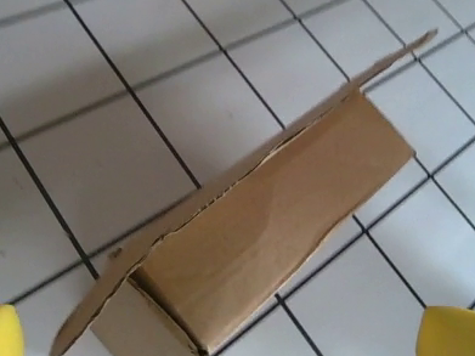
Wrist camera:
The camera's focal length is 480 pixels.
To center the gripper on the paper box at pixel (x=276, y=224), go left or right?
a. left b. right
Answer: b
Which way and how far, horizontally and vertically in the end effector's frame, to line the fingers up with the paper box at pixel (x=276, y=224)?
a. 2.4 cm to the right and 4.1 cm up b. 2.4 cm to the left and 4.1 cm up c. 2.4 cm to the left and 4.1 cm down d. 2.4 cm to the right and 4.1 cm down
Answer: d
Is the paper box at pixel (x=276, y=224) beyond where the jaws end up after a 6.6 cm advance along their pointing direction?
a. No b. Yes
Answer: b
